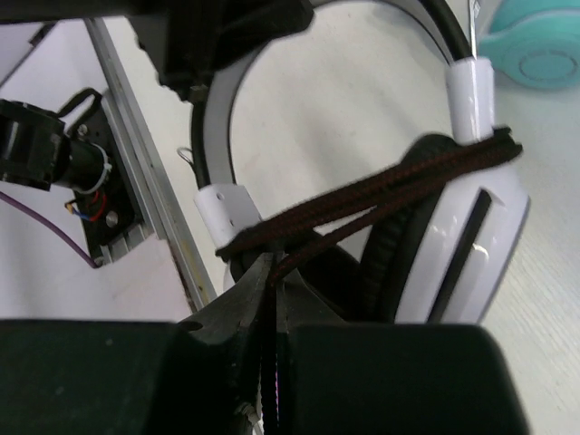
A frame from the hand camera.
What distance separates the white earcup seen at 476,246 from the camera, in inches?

Roughly 5.9 inches.

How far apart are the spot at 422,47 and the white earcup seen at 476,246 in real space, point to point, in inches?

Close to 9.4 inches.

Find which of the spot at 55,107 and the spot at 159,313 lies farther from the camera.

The spot at 55,107 lies farther out.

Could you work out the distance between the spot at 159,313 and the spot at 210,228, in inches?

Close to 10.1 inches.

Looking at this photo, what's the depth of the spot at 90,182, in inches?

That's 17.3 inches.

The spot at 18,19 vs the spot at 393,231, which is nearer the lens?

That's the spot at 18,19.

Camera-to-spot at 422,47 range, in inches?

12.5 inches.

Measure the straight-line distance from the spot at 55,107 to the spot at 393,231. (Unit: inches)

Roughly 23.0 inches in a straight line.

